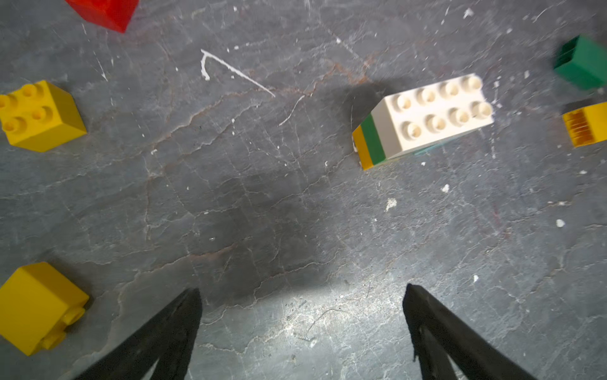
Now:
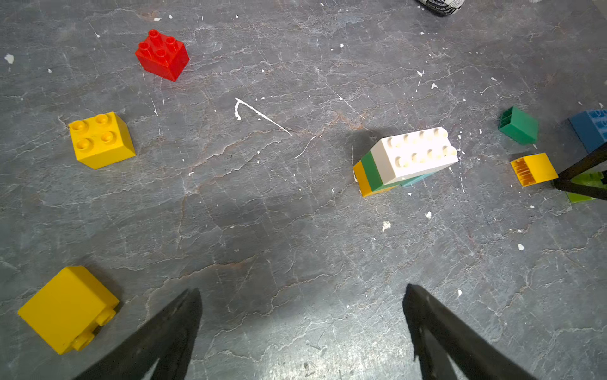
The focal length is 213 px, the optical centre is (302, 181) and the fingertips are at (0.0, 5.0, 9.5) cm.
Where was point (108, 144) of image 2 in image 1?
[43, 123]
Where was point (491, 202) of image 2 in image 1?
[528, 169]
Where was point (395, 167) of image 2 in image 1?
[402, 137]
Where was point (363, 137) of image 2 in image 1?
[367, 93]
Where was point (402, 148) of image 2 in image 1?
[414, 109]
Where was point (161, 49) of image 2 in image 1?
out of view
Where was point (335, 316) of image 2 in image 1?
[326, 306]
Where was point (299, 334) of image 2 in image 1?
[286, 326]
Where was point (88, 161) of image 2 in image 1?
[25, 145]
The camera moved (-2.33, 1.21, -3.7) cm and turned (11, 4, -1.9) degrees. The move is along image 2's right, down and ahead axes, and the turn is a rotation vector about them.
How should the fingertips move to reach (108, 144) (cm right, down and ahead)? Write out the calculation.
Same point in image 1: (43, 123)
Lens distortion: small
With the camera's turn undone = (43, 123) rotated by (-11, -4, 1.9) degrees = (16, 153)
Shift in x = 16 - 108 = -92 px
Pixels from centre = 16 - 302 = -286 px
Depth = (focal length * move right - pixels from centre * move ahead) / shift = (213 * (-2.33) - (-286) * (-3.7)) / (-92) = (-496.29 - 1058.2) / (-92) = -1554.49 / (-92) = 16.9 cm
Right of the camera: about -15.5 cm
Down from the camera: about -2.8 cm
Offset = (right, down, depth) - fingertips = (-15.5, -2.8, 16.9) - (0.0, 5.0, 9.5) = (-15.5, -7.8, 7.4) cm
If I closed now, would that point be between the fingertips? no
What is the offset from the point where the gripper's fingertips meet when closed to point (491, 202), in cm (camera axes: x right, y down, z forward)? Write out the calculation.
Same point in image 1: (528, 169)
Lens distortion: small, but non-square pixels can throw off triangulation
Estimated depth: about 24.3 cm
Right of the camera = (x - centre x) * depth / focal length = (491 - 302) * 24.3 / 213 = 21.6 cm
Down from the camera = (y - centre y) * depth / focal length = (202 - 181) * 24.3 / 213 = 2.4 cm
Offset = (right, down, depth) - fingertips = (21.6, 2.4, 24.3) - (0.0, 5.0, 9.5) = (21.6, -2.6, 14.8) cm
If I closed now, would that point be between the fingertips? no
